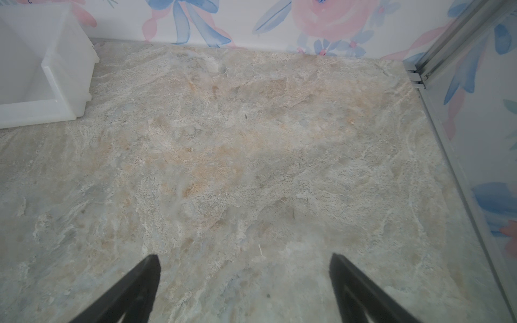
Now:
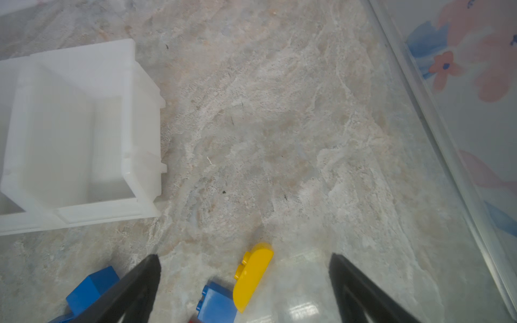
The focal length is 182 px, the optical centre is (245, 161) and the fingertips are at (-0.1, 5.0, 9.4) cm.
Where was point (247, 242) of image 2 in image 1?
out of view
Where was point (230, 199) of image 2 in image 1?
[274, 308]
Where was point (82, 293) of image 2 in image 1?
out of view
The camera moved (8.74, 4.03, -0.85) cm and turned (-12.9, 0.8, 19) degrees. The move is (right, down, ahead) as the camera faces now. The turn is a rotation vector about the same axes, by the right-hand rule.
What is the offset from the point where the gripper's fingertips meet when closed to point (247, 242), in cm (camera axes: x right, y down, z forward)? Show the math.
Match in image 1: out of view, so can't triangulate
Estimated depth: about 22.3 cm
Right of the camera: about 0.2 cm
Down from the camera: about 9.3 cm
Offset = (right, down, depth) - fingertips = (0.2, 9.3, 22.3) - (-0.1, 5.0, 9.4) = (0.3, 4.3, 12.9) cm
Between the fingers? no
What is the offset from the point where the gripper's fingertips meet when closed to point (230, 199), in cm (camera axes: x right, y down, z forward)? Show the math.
Match in image 1: (274, 308)
Lens distortion: small
With the camera's turn undone = (274, 308) rotated by (12.9, -0.8, -19) degrees = (302, 236)
Disparity in x = 302 - 230 = 72 px
Pixels from centre = 302 - 245 = 57 px
Depth = (focal length * move right - pixels from centre * move ahead) / disparity = (182 * 8.74 - 57 * (-0.85)) / 72 = (1590.68 - (-48.45)) / 72 = 1639.13 / 72 = 22.8 cm
Right of the camera: about -1.8 cm
Down from the camera: about 4.4 cm
Offset = (right, down, depth) - fingertips = (-1.8, 4.4, 22.8) - (-0.1, 5.0, 9.4) = (-1.7, -0.6, 13.4) cm
Between the fingers? no
